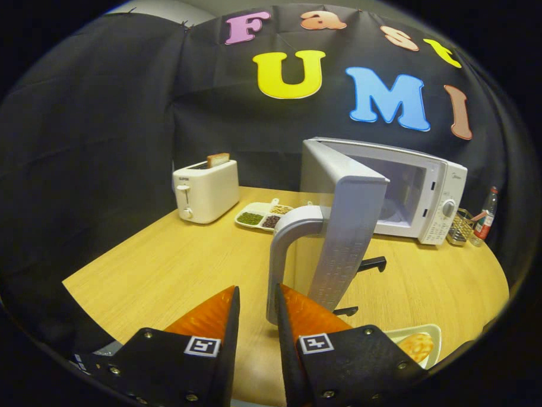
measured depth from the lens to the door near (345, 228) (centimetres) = 11.1
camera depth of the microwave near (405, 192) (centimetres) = 45.2
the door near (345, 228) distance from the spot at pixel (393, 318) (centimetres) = 24.5
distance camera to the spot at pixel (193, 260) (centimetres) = 36.8
